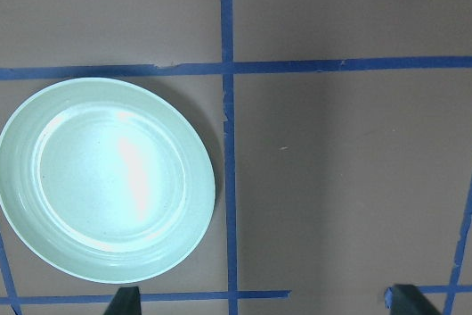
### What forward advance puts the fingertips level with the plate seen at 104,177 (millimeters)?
235 mm

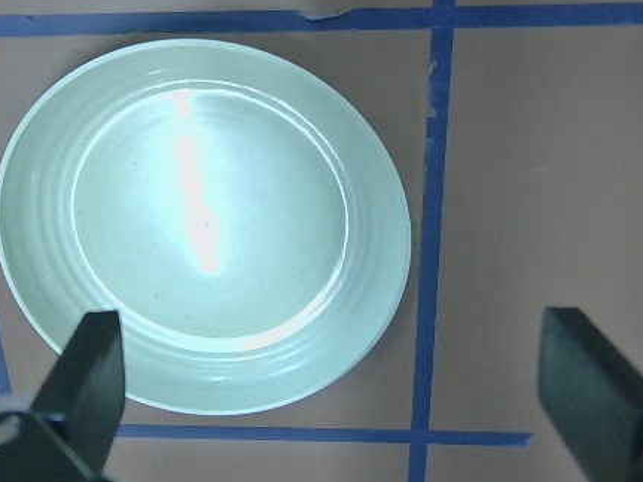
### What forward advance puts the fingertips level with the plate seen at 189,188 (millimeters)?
180 mm

